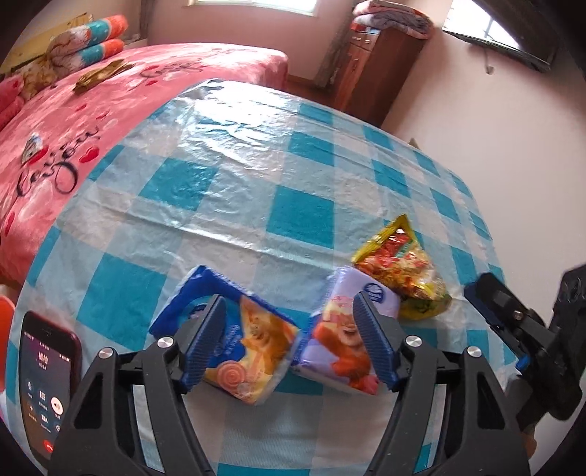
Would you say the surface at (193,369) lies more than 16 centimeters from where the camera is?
nope
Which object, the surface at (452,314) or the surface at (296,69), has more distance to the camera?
the surface at (296,69)
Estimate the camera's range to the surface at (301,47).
176.9 centimeters
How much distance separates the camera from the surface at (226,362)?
10.4 centimeters
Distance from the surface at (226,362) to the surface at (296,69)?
273.8 centimeters
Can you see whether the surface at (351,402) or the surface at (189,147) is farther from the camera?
the surface at (189,147)
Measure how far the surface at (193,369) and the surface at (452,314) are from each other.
23.6 centimeters
